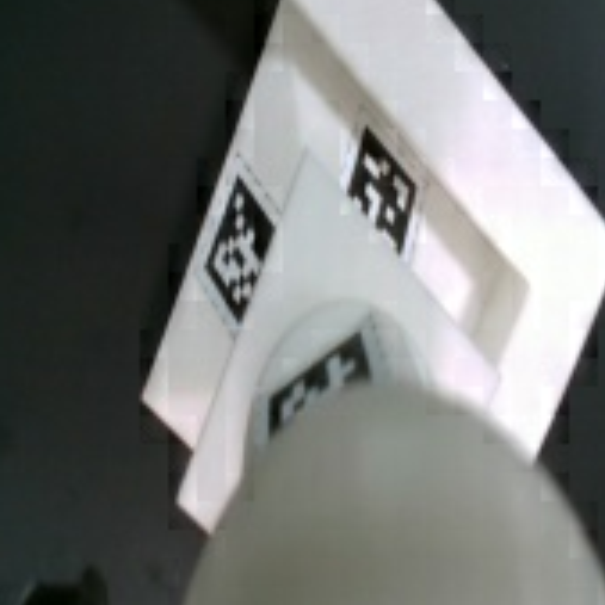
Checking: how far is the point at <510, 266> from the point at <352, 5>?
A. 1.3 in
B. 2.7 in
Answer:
B
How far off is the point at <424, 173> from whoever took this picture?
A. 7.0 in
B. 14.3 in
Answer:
A
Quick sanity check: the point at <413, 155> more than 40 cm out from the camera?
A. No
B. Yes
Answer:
A
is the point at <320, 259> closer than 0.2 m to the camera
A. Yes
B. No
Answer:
A
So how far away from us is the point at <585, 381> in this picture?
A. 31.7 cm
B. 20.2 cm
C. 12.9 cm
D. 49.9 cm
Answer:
B
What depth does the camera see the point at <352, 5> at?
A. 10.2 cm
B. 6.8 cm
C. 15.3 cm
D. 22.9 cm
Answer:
C
